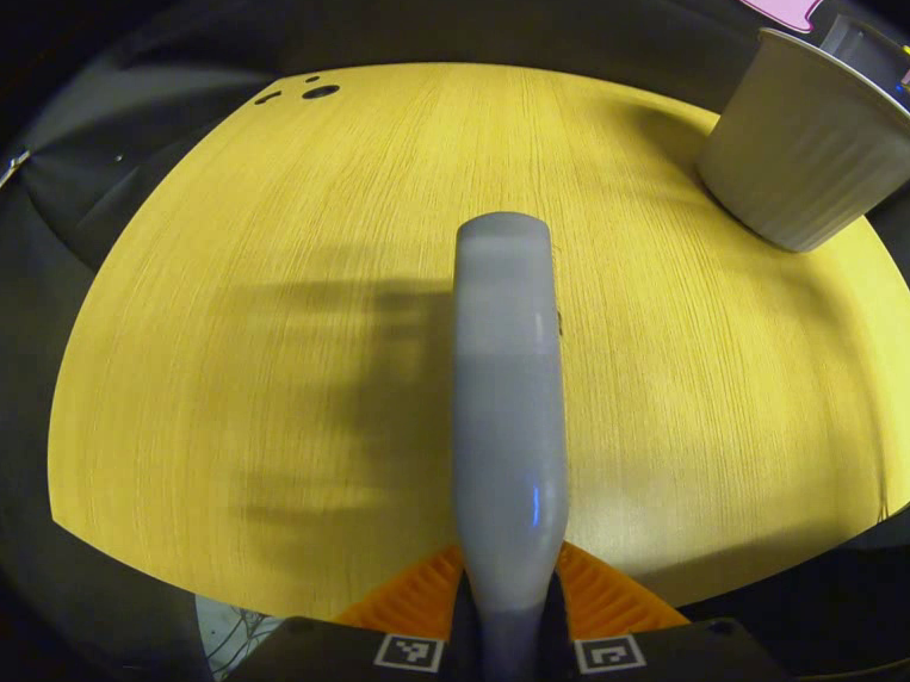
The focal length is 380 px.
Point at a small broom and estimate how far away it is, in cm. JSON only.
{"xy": [508, 411], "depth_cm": 10.8}
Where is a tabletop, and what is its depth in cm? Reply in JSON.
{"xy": [252, 353], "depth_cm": 19.5}
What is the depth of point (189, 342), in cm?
18.9
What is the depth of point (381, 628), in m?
0.076
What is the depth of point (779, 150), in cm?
20.3
